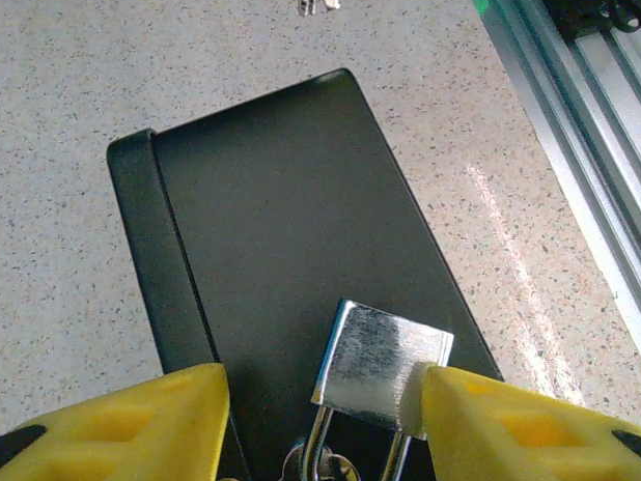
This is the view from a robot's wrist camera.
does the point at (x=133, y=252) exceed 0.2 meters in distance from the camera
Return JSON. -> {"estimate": false}
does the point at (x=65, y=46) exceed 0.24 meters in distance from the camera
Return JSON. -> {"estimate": true}
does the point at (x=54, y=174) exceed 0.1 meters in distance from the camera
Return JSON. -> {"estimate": true}
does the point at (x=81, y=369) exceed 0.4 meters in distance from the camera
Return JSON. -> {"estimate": false}
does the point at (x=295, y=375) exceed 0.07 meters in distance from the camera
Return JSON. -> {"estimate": true}
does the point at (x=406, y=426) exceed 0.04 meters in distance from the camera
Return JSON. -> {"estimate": true}
